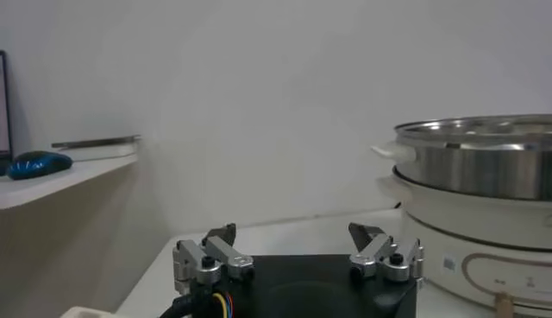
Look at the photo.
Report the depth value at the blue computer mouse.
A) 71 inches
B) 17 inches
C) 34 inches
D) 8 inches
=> B)
